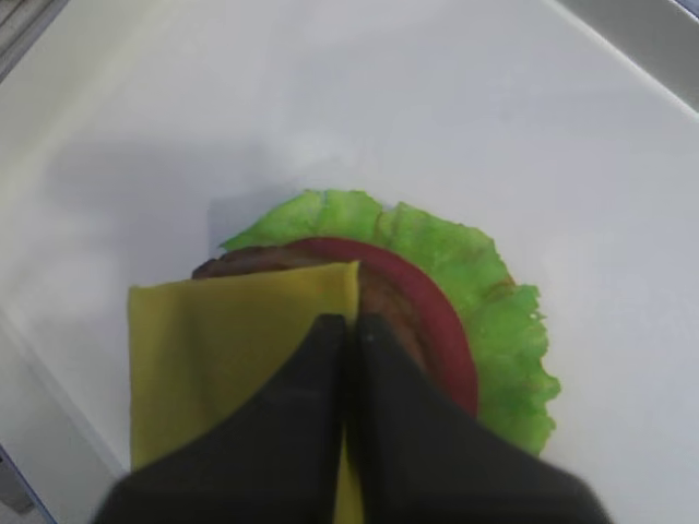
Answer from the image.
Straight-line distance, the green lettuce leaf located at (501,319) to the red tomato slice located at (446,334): 18 mm.
